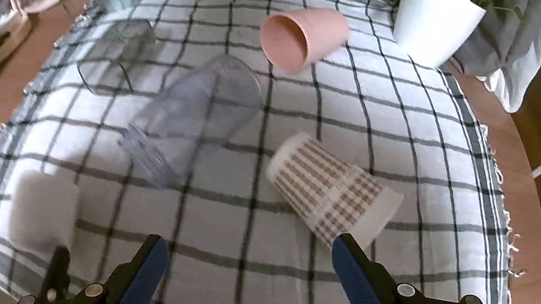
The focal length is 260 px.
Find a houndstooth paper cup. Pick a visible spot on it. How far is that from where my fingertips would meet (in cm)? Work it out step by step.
Where the fingertips would meet: pixel (251, 239), depth ≈ 12.9 cm
Houndstooth paper cup: pixel (337, 199), depth ≈ 16.3 cm
Ahead = object depth − fingertip depth = 16.3 − 12.9 = 3.4 cm
Right of the fingertips ≈ 5.7 cm
Down from the fingertips ≈ -1.6 cm
Total distance = √(ahead² + right² + down²) = √(3.4² + 5.7² + (-1.6)²) = 6.8 cm
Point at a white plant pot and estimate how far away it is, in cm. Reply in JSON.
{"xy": [437, 19], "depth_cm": 25.3}
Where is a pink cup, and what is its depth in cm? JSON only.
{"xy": [295, 40], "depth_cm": 28.2}
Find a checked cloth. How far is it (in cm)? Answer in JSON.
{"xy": [250, 299], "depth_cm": 18.3}
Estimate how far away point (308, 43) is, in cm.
24.1
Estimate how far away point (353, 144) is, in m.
0.254
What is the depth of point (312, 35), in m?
0.244
